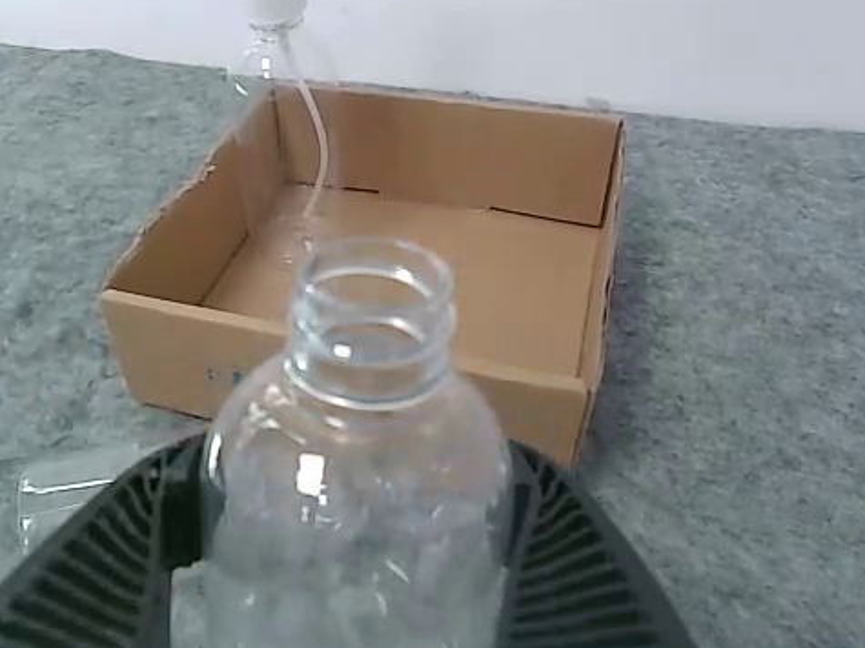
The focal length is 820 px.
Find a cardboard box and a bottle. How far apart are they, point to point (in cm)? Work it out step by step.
Cardboard box: pixel (508, 188), depth: about 37.2 cm
Bottle: pixel (359, 485), depth: about 11.1 cm
Gap across the image: about 10.5 cm
Depth gap = 37.2 - 11.1 = 26.1 cm
Total distance = sqrt(gap across the image^2 + depth gap^2) = sqrt(10.5^2 + 26.1^2) = 28.1 cm
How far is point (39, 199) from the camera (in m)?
0.414
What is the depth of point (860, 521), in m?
0.265
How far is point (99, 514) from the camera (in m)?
0.105
